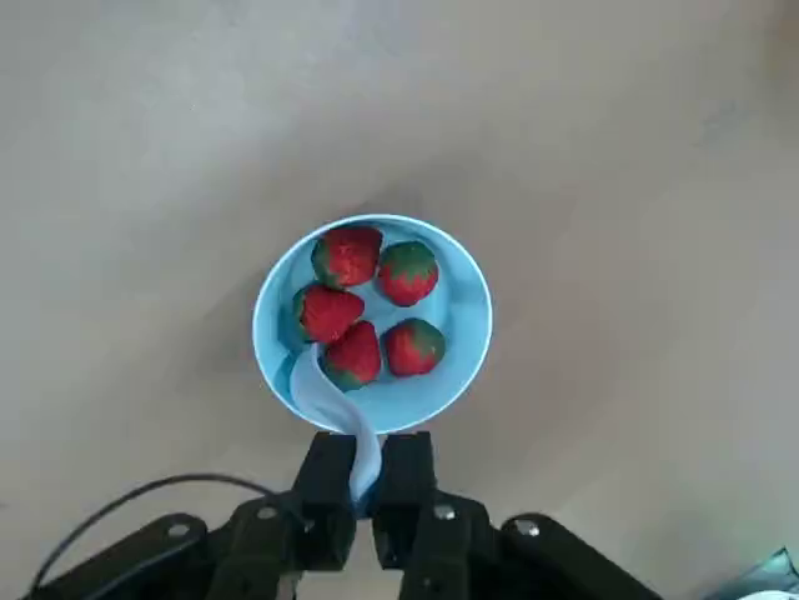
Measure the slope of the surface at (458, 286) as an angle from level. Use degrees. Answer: 70
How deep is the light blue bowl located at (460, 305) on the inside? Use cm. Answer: 4.1
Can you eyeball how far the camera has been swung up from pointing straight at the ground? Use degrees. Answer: 23
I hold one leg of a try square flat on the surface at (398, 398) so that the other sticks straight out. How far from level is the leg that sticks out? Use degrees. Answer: 18
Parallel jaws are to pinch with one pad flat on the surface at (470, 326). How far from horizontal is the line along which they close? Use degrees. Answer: 18
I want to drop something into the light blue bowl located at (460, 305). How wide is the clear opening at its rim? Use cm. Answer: 11.5
